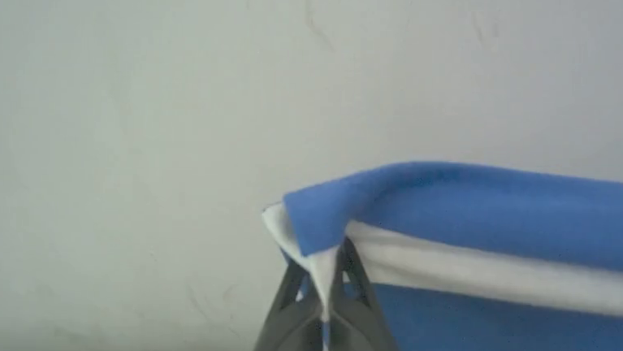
Estimate the true distance between the point at (440, 139) and the white wall at (66, 71).
[A] 0.260 m
[B] 0.142 m
[A] 0.260 m
For this image, determine the depth of the white wall at (66, 71).
[A] 0.524 m
[B] 0.285 m
[B] 0.285 m
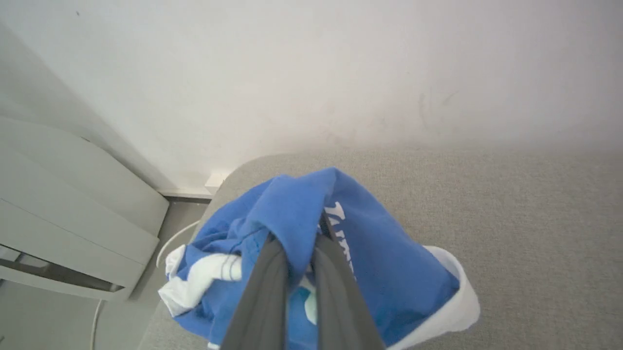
Estimate the true distance between the point at (507, 199) and the point at (525, 115).
[A] 0.208 m
[B] 0.117 m
[C] 0.066 m
[A] 0.208 m
For this image, determine the depth of the point at (507, 199).
[A] 0.049 m
[B] 0.105 m
[C] 0.226 m
[D] 0.487 m
[C] 0.226 m
